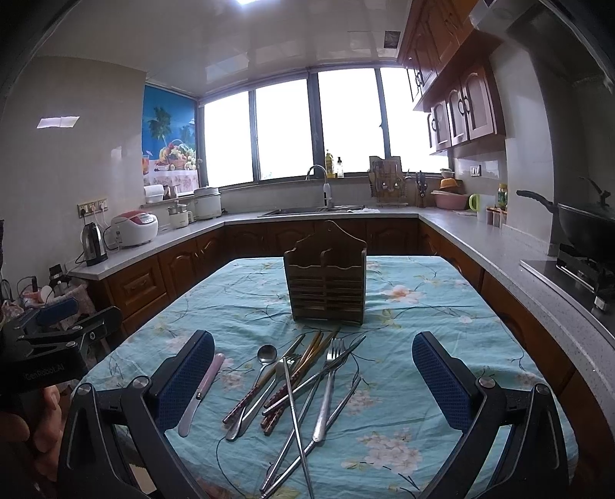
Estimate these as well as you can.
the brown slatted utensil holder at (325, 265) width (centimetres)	15
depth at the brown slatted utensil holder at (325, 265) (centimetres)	42
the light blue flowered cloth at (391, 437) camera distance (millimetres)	200
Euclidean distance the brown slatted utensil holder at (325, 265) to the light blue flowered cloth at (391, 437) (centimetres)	30
